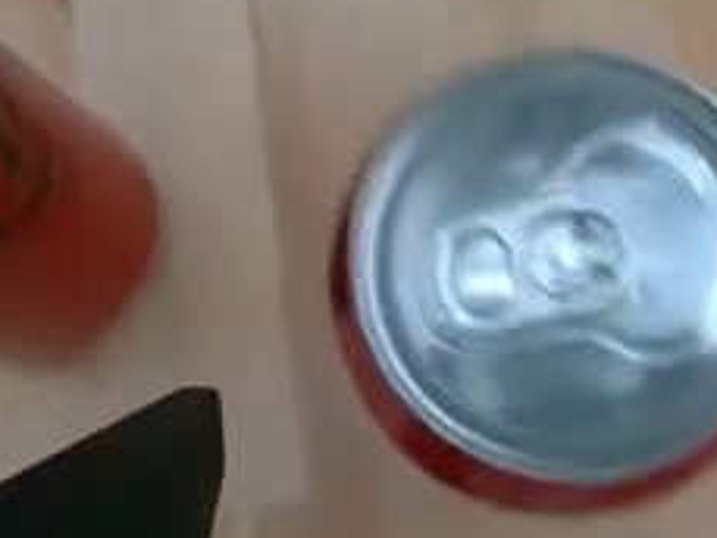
less depth (the point at (57,182) vs the point at (461,48))	The point at (57,182).
estimated depth of the point at (377,442)	9.6in.
the point at (255,439) depth estimate	9.7in.
lens-to-point at (295,120) distance	10.2in.
3D dist the point at (320,439) to the point at (461,48)	4.1in.
dist the point at (255,439) to the point at (493,426)	5.5in.
est. distance the point at (377,442) to the point at (57,182)	3.8in.
closest between the point at (493,426) and the point at (320,439)	The point at (493,426).
